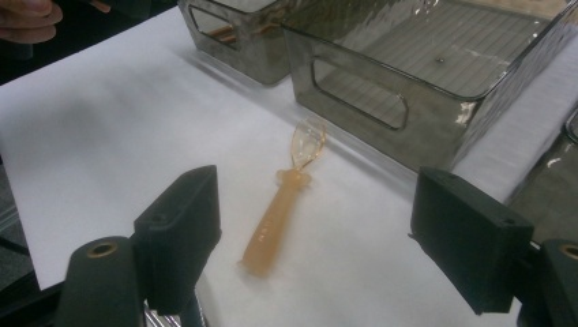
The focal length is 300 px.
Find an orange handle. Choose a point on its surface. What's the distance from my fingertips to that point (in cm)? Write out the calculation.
Where the fingertips would meet: at (311, 180), depth ≈ 11.2 cm
Orange handle: at (262, 250), depth ≈ 18.6 cm
Forward = object depth − fingertip depth = 18.6 − 11.2 = 7.4 cm
Right of the fingertips ≈ -2.5 cm
Down from the fingertips ≈ 4.8 cm
Distance = √(forward² + right² + down²) = √(7.4² + (-2.5)² + 4.8²) = 9.2 cm
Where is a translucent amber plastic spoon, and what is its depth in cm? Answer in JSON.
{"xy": [307, 142], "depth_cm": 25.1}
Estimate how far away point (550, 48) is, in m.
0.222
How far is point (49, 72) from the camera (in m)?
0.392
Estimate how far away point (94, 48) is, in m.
0.418
